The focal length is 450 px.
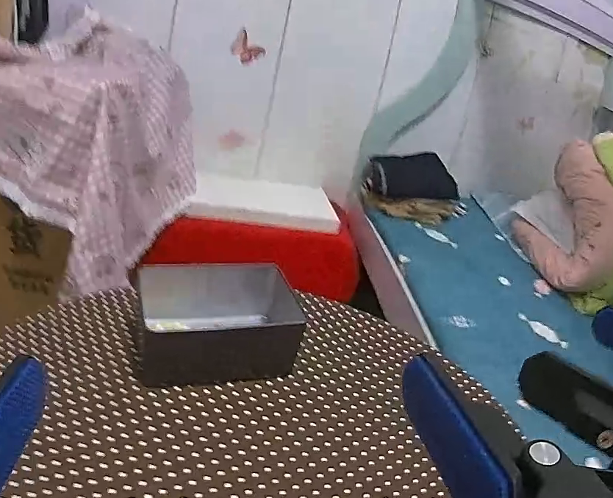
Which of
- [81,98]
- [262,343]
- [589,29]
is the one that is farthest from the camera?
[589,29]

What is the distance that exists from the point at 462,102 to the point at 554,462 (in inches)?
73.79

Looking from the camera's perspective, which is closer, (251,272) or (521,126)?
(251,272)

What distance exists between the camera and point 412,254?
139.6 centimetres

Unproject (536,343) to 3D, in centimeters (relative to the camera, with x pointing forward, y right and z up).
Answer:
(110.0, 62.8, -25.2)

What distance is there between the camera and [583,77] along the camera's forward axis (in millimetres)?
1730

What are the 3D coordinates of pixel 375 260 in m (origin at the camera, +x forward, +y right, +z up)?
(1.512, 0.233, -0.040)

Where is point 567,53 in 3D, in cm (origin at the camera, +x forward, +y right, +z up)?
(166.5, 121.5, 83.8)

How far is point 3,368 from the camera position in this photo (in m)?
0.336

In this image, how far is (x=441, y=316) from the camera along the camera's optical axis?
112.3cm

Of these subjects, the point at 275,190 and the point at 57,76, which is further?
the point at 275,190

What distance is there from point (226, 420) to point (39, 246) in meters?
0.886

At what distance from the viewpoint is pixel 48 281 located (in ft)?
3.446

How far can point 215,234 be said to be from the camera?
147.1 centimetres

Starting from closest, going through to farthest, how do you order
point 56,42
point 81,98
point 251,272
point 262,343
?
1. point 262,343
2. point 251,272
3. point 81,98
4. point 56,42

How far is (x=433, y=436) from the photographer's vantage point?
10.1 centimetres

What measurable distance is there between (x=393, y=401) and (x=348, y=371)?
57 mm

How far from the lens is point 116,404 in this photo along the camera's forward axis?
0.349m

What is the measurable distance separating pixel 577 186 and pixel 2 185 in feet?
5.723

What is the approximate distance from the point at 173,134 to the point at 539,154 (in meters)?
1.607

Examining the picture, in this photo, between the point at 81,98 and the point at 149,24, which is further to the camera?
the point at 149,24

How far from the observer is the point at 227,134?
5.513ft

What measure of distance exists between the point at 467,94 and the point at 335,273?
916 mm
